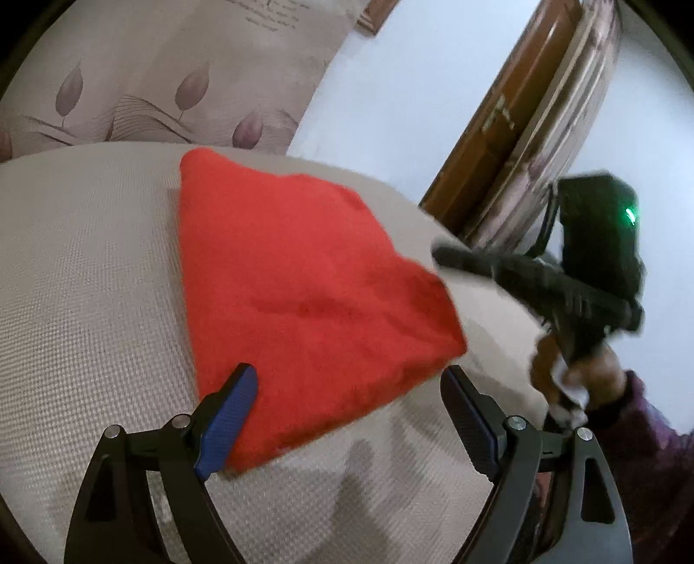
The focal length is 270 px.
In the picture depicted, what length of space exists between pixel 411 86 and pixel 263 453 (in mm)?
723

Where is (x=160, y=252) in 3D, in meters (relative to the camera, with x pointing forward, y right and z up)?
(0.171, -0.148, 0.031)

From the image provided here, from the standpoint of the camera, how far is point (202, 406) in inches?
3.04

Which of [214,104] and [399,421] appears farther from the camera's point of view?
[214,104]

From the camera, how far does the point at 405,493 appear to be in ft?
0.407

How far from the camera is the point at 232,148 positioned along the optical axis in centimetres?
40.3

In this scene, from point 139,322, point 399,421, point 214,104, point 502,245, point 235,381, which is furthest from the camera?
point 502,245

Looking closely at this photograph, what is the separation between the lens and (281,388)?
130mm

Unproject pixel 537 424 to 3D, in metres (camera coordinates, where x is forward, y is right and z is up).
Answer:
(0.224, 0.220, -0.153)

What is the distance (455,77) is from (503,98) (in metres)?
0.300

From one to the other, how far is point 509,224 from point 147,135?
1362mm

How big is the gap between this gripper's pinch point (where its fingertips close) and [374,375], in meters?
0.041

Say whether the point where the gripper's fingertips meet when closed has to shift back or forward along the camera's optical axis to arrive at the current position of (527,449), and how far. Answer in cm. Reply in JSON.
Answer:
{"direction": "back", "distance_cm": 7.7}

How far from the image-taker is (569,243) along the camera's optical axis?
160 millimetres

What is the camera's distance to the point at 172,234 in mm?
192

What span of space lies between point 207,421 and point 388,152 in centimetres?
71.7

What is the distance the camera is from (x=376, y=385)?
0.161 m

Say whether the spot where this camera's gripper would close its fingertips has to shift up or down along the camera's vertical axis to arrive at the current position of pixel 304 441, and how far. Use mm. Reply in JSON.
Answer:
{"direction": "down", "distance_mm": 45}

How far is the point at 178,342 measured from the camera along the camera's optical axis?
0.434ft

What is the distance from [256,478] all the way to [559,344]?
219 millimetres

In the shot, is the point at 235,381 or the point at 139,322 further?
the point at 139,322

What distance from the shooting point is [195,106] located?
0.993 ft

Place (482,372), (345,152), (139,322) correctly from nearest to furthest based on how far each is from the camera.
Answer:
1. (139,322)
2. (482,372)
3. (345,152)

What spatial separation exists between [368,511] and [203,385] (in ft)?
0.359

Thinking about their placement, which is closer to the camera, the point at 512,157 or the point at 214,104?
the point at 214,104

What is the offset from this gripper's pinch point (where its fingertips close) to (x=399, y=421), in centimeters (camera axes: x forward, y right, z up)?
(3.4, 3.5, -5.3)

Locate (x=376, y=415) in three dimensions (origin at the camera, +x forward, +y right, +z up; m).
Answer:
(0.161, 0.019, -0.081)
